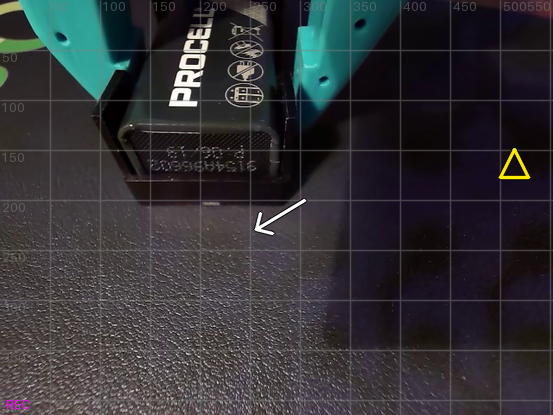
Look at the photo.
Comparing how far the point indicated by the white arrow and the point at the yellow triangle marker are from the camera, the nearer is the point indicated by the white arrow.
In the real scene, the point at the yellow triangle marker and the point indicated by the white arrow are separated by 0.112m, point to point.
